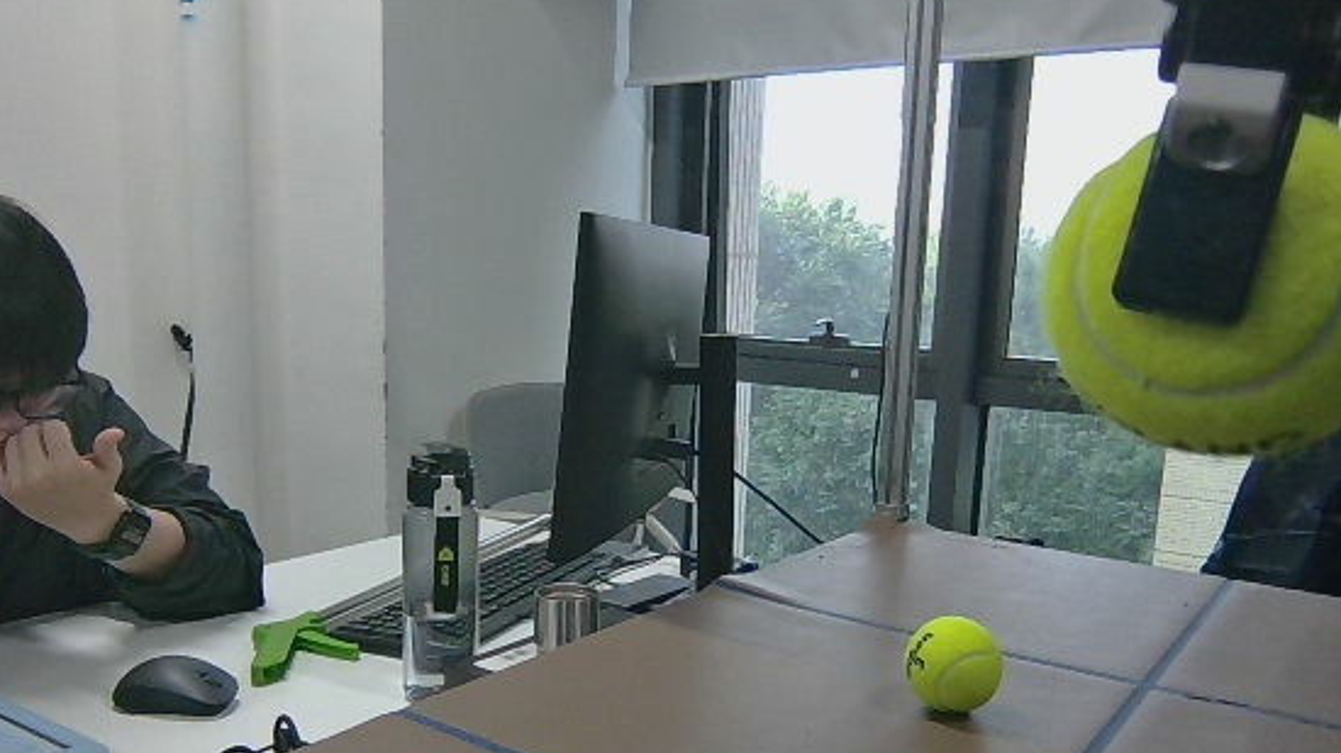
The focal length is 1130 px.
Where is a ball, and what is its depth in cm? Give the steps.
Position in the image: (954, 661)
Opposite edges: (905, 665), (1003, 665)
Size in the image = 1003 − 905 = 98 px
Physical size ≈ 6.6 cm
Depth = focal length × physical size ÷ size in the image = 1130 × 6.6 ÷ 98 = 76.1 cm
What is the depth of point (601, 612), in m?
1.091
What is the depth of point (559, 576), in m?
1.417
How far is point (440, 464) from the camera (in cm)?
101.6
